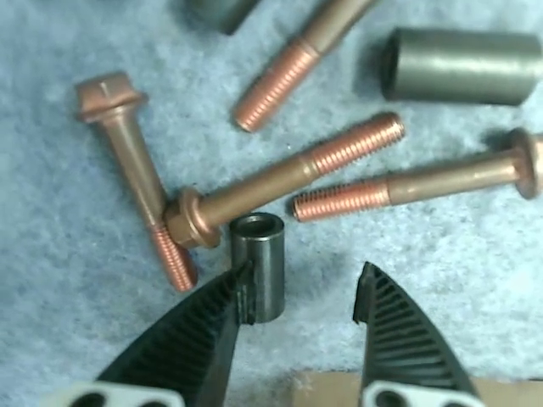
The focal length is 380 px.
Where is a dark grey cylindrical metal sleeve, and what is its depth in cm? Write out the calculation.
Pixel: (470, 67)
Edges: (459, 101), (463, 31)
Span in pixels = √((463 − 459)² + (101 − 31)²) = 70 px
Real span ≈ 1.6 cm
Depth = focal length × real span / span in pixels = 380 × 1.6 / 70 = 8.7 cm
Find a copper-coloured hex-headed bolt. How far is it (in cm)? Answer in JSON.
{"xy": [110, 101], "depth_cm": 10.0}
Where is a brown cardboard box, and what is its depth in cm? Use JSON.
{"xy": [328, 389], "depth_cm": 14.6}
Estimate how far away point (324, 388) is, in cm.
14.7
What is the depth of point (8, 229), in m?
0.14
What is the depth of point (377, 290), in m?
0.11
